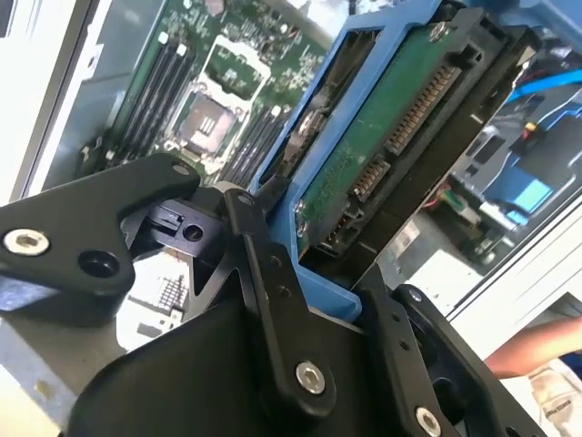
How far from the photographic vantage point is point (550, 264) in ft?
1.42

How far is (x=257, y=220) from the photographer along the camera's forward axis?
108mm

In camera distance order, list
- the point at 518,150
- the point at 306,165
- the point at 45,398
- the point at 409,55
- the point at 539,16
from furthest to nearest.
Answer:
the point at 518,150 → the point at 306,165 → the point at 409,55 → the point at 539,16 → the point at 45,398

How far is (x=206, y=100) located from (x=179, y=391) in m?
0.40

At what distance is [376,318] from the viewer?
0.10m

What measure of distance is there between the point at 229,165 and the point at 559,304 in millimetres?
895

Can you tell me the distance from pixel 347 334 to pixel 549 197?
13.42 inches

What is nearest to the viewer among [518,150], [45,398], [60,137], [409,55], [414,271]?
[45,398]

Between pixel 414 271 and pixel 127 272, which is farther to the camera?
pixel 414 271

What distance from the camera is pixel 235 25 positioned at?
389 mm

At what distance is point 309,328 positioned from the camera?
7.6 cm

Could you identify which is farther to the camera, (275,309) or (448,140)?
(448,140)

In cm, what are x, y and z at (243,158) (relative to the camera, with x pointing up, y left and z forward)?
(7.2, 5.8, 45.1)

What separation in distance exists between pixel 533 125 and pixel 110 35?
0.33 metres

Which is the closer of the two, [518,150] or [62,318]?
[62,318]

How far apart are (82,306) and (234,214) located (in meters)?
0.05

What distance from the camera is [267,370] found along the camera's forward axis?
2.56 inches

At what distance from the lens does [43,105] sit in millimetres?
286

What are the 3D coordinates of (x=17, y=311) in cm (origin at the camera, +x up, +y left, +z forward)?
(-1.6, 4.7, 6.2)

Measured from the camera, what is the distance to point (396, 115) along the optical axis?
10.4cm

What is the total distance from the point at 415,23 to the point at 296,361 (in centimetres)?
10.5

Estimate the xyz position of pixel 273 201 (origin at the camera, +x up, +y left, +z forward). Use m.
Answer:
(0.006, 0.006, 0.134)

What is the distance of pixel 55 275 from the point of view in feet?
0.20
